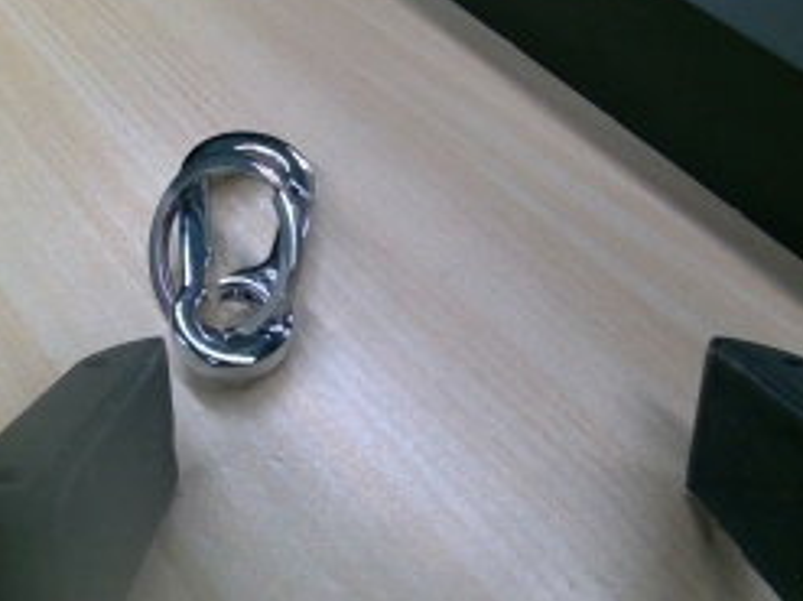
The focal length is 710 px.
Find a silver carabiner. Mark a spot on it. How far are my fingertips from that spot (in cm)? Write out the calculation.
Where the fingertips would meet: pixel (428, 381), depth ≈ 11.2 cm
Silver carabiner: pixel (238, 352), depth ≈ 10.6 cm
Ahead = object depth - fingertip depth = 10.6 - 11.2 = -0.6 cm
Right of the fingertips ≈ -2.9 cm
Down from the fingertips ≈ -0.5 cm
Total distance = √(ahead² + right² + down²) = √((-0.6)² + (-2.9)² + (-0.5)²) = 3.0 cm
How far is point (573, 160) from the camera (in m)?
0.133
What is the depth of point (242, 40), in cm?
15.0
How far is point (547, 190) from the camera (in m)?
0.129
